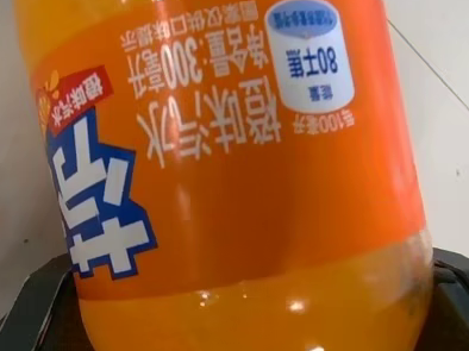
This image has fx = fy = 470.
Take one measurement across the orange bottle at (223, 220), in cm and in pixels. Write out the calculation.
Actual size ≈ 5.5 cm
Edge pixels: (69, 250), (418, 183)
Apparent size = √((418 − 69)² + (250 − 183)²) = 355 px
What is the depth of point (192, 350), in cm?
6.5
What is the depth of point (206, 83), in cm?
6.1
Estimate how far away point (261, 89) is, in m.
0.061
